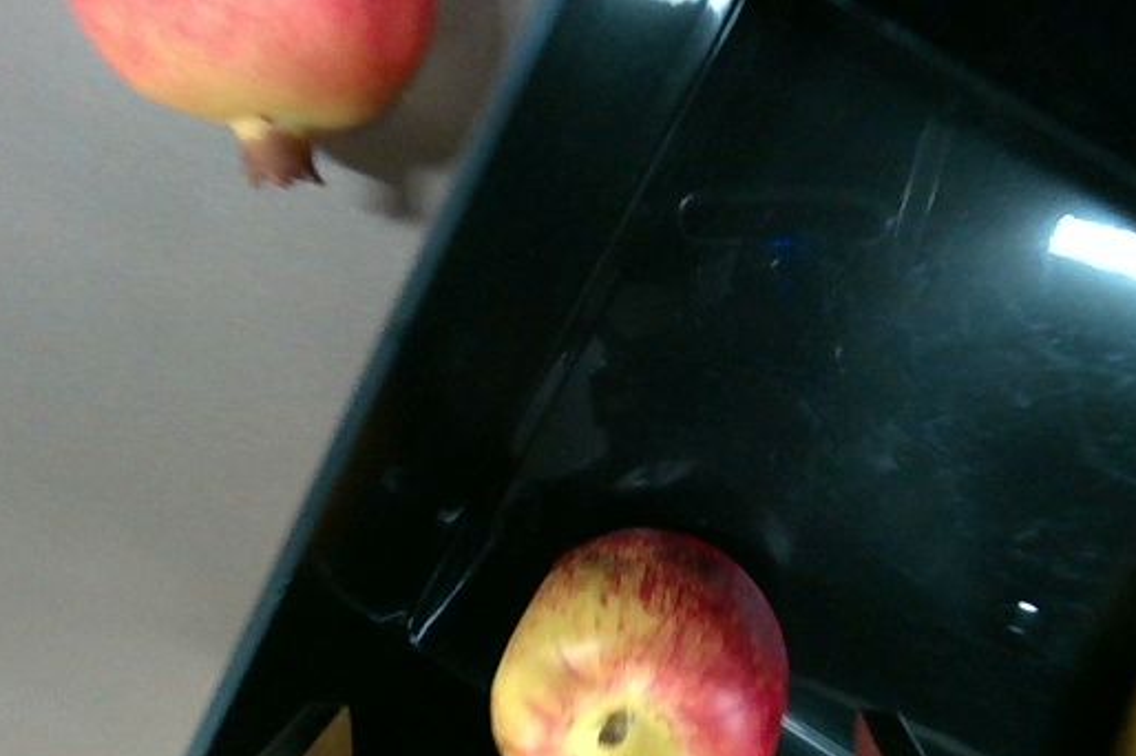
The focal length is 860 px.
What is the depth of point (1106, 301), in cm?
21.3
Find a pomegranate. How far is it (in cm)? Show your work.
Location: (268, 14)
Edge pixels: (89, 38), (429, 38)
Apparent span = 429 - 89 = 340 px
Real span ~ 6.9 cm
Distance from the camera = focal length * real span / apparent span = 860 * 6.9 / 340 = 17.5 cm
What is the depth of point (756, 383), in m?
0.232
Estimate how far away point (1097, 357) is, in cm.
21.6
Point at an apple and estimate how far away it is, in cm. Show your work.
Location: (642, 670)
Edge pixels: (509, 638), (776, 745)
Apparent span = sqrt((776 - 509)**2 + (745 - 638)**2) = 288 px
Real span ~ 6.5 cm
Distance from the camera = focal length * real span / apparent span = 860 * 6.5 / 288 = 19.4 cm
